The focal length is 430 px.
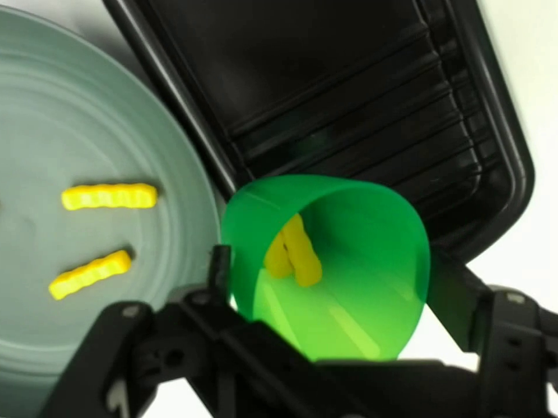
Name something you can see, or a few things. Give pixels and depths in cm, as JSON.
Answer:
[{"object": "green cup", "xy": [353, 307], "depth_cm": 18.6}, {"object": "grey-green plate", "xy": [4, 313], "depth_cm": 27.4}]

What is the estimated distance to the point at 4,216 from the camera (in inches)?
10.00

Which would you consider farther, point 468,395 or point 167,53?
point 167,53

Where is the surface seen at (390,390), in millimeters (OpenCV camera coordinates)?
(23, 37, 90)

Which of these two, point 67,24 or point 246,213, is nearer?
point 246,213

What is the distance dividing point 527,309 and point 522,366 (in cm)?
3.5

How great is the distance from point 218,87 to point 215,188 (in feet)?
0.190

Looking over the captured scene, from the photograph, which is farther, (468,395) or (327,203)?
(327,203)

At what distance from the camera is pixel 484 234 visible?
0.245 meters

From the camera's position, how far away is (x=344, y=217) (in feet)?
0.651

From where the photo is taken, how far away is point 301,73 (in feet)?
0.790

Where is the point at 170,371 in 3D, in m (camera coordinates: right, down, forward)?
(-0.030, 0.044, 0.114)

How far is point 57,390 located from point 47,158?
0.199 metres

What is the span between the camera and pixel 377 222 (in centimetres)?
17.8

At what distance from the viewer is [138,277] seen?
0.889 ft

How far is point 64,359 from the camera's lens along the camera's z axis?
0.282m

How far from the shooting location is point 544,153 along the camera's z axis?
0.878 feet

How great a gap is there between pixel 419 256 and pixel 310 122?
0.387 feet
